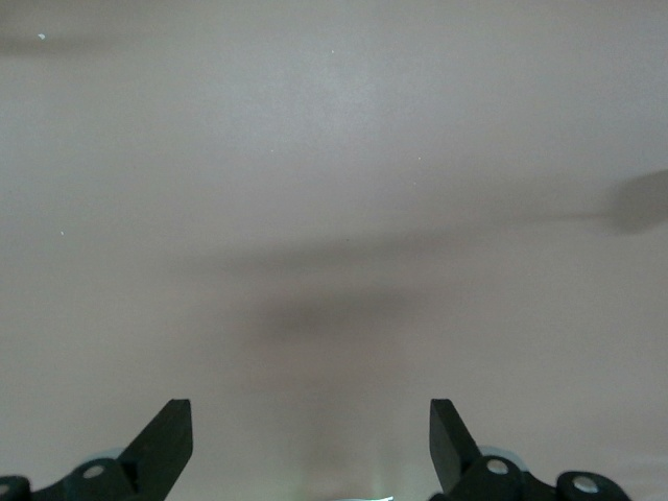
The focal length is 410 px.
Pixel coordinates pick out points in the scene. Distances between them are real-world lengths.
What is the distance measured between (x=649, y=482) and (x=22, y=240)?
106.4cm

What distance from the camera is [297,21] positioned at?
48.9cm

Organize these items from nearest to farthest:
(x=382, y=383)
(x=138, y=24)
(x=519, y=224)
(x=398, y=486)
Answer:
(x=138, y=24), (x=519, y=224), (x=382, y=383), (x=398, y=486)

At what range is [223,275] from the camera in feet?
1.879

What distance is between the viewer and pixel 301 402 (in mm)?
631

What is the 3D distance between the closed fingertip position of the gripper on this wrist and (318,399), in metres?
0.495

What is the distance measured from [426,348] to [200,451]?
39.9cm

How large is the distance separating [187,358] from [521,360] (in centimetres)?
51.0

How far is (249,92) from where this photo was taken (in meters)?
0.509

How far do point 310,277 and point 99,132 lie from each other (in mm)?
334

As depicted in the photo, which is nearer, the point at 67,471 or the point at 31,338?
the point at 31,338

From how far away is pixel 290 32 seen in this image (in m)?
0.492

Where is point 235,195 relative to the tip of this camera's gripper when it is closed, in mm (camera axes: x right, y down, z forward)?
(-127, -142, 379)

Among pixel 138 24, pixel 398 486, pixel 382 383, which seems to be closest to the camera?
pixel 138 24

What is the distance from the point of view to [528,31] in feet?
1.637

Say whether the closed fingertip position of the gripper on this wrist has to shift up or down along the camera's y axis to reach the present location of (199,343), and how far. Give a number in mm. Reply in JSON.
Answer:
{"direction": "down", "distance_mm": 70}

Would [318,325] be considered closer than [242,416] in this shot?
Yes

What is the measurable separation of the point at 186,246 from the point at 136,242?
0.226 feet

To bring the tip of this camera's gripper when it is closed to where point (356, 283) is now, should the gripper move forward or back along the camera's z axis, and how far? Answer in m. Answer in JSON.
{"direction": "forward", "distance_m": 0.417}

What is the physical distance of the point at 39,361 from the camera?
1.966 ft

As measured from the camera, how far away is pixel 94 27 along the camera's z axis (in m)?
0.484

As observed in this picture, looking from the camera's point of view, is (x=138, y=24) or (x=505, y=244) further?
(x=505, y=244)

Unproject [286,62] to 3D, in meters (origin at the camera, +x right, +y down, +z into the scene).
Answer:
(-0.063, -0.240, 0.501)

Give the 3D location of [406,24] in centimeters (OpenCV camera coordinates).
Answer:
(8.5, -28.3, 49.3)

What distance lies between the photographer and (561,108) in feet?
1.720

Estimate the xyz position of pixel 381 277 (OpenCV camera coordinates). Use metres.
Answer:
(0.063, 0.032, 0.580)

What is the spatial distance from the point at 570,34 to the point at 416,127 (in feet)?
0.717
